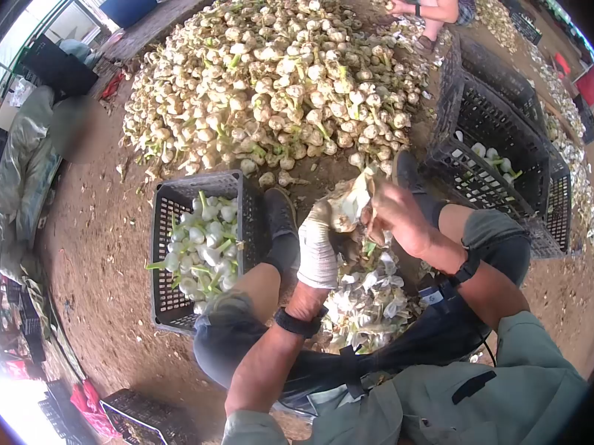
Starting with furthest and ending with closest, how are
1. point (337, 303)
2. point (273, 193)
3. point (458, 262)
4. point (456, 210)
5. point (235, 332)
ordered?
point (273, 193) → point (337, 303) → point (456, 210) → point (235, 332) → point (458, 262)

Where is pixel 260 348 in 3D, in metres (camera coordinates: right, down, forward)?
(-0.049, 0.179, 0.285)

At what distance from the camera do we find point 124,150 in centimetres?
97.3

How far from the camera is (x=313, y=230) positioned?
27.5 cm

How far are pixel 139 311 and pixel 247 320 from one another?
76.4 centimetres

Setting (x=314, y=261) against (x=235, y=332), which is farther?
(x=235, y=332)

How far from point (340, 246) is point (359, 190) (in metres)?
0.104

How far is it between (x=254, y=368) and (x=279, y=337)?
0.062 meters

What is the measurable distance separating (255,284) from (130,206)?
0.847m

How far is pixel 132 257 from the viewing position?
0.818m

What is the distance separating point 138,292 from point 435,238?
3.492ft

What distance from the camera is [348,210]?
0.289 metres

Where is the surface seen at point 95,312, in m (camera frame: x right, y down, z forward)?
(-1.087, 0.512, 0.801)

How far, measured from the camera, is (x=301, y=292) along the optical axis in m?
0.298

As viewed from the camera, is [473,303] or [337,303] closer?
[473,303]

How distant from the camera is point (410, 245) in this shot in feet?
0.855

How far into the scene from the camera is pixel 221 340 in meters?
0.309

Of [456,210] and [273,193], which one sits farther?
[273,193]

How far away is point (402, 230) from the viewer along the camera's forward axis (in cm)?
25.0

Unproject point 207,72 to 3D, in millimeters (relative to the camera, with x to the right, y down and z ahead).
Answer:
(-336, -568, 677)

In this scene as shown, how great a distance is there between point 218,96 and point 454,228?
34.25 inches

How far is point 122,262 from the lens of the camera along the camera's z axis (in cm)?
82.2

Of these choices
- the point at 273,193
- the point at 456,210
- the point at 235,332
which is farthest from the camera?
the point at 273,193
